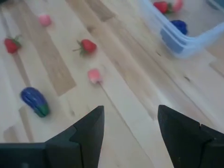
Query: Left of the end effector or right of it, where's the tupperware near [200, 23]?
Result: right
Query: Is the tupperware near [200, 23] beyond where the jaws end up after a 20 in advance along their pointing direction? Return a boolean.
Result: False
